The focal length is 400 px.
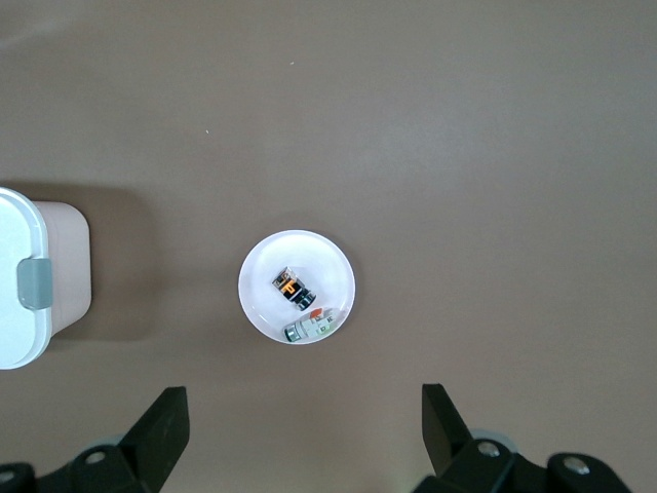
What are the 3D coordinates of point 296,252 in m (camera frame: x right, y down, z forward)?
(-0.055, 0.006, 0.634)

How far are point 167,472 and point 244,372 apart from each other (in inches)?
22.09

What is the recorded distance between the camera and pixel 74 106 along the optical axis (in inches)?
24.49

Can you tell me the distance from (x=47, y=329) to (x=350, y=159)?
18.90 inches

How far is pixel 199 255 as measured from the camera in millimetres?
645

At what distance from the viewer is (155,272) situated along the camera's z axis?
65.1 centimetres

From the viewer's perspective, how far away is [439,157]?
612 millimetres

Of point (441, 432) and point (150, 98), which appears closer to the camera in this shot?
point (441, 432)

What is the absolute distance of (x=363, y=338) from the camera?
25.68 inches

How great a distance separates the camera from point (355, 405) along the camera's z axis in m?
0.67

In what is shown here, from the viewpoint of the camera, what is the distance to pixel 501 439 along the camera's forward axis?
0.67m

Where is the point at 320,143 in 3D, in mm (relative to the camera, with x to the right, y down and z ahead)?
(-16, -162, 616)

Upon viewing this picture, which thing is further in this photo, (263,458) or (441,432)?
(263,458)

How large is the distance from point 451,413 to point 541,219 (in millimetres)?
581

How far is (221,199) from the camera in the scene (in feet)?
2.08

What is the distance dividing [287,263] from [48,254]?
0.32 m

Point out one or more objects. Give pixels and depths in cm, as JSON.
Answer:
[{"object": "orange switch", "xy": [293, 289], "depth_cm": 61.0}, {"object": "pink plate", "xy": [326, 269], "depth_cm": 63.6}, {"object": "white box", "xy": [26, 278], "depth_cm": 49.3}]

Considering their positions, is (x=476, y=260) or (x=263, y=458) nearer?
(x=476, y=260)
